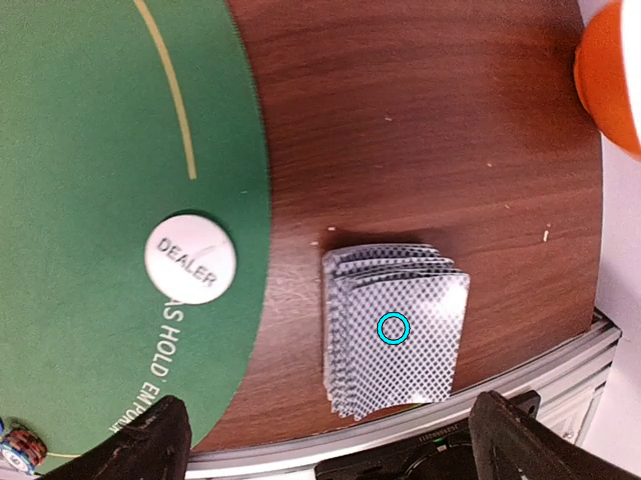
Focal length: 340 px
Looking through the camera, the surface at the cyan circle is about 17 cm away.
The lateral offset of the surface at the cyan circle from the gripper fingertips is 3 cm to the right.
